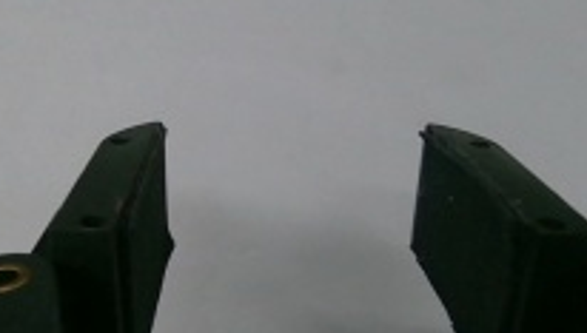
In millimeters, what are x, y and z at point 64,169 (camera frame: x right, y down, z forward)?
(-62, 1, 161)

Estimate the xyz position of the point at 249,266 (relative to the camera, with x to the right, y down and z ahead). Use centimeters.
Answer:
(-1.0, 2.3, 14.2)

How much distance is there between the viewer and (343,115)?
0.549ft

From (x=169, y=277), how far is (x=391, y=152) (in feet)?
0.208

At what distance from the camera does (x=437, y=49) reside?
7.07 inches

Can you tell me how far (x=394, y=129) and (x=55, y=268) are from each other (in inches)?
4.30

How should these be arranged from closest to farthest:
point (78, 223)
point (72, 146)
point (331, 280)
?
point (78, 223) < point (331, 280) < point (72, 146)

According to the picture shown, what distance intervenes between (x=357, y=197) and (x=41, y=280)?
0.313 feet

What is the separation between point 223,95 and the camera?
17.4 centimetres

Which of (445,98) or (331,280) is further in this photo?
(445,98)

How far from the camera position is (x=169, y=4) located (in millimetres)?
199

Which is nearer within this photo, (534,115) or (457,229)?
(457,229)

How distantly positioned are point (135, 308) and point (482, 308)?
4.5cm

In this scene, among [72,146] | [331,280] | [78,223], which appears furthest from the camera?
[72,146]

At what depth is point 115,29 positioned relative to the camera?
193 mm

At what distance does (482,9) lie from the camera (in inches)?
7.41

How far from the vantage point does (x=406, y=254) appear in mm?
143

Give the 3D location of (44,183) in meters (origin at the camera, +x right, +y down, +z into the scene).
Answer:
(-0.066, 0.005, 0.159)

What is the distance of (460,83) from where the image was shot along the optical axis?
172 mm

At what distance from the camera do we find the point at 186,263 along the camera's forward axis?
144 millimetres

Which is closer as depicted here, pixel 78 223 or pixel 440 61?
pixel 78 223

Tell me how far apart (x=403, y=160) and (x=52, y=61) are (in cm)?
11.1

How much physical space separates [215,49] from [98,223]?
119 mm
